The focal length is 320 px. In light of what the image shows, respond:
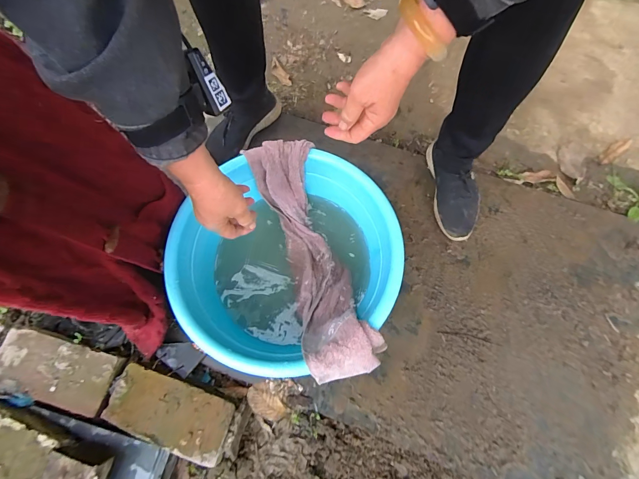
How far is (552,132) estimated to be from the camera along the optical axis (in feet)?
2.91

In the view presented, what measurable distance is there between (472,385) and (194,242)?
627 millimetres

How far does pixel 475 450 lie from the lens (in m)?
0.62

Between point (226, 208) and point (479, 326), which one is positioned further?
point (479, 326)

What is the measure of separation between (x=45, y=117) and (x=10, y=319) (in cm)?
73.0

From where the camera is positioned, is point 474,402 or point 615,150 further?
point 615,150

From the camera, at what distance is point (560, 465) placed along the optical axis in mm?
603

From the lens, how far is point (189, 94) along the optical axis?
12.99 inches

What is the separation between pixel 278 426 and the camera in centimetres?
66.7

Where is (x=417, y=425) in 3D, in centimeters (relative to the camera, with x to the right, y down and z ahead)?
(19.3, 36.7, 63.2)

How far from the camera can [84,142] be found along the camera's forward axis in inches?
16.06

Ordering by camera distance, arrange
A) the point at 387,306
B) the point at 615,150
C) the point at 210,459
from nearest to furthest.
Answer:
the point at 387,306
the point at 210,459
the point at 615,150

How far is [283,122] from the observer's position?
0.89 m

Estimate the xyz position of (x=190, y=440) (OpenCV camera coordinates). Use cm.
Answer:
(-24.1, 37.7, 60.0)

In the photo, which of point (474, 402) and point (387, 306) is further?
point (474, 402)

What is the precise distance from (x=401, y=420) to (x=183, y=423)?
16.66 inches

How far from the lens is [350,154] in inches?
33.23

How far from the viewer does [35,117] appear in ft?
1.15

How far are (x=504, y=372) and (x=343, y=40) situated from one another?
3.388ft

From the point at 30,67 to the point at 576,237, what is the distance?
3.365 feet

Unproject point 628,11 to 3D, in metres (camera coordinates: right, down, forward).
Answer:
(0.987, -0.730, 1.025)

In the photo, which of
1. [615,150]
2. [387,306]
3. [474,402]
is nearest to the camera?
[387,306]

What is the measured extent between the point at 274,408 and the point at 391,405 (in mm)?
237
